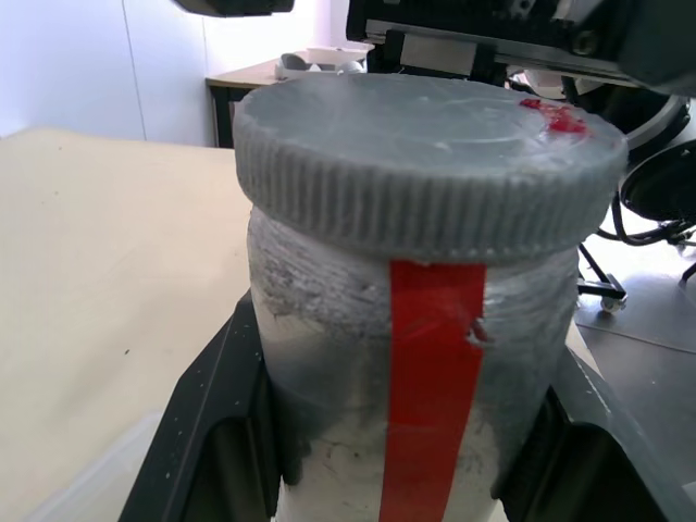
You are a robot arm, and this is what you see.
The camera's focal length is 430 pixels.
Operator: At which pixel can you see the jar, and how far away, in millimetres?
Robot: (x=326, y=382), 57 mm
